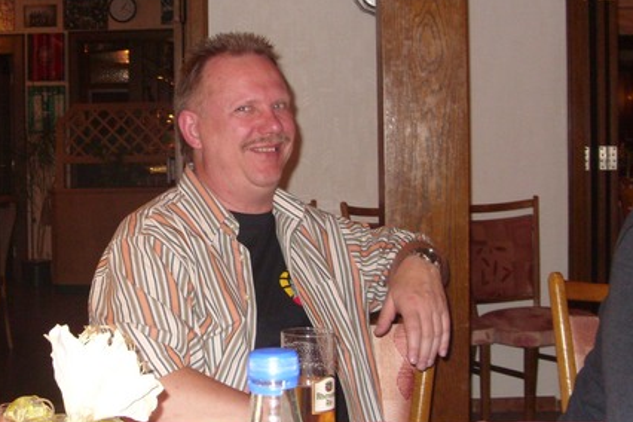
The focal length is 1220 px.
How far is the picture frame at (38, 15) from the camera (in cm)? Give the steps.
Edge pixels: (22, 15), (58, 15)
Actual size ≈ 31.1 cm
Size in pixels = 58 - 22 = 36 px
Depth = focal length · actual size / size in pixels = 1220 · 31.1 / 36 = 1053.9 cm
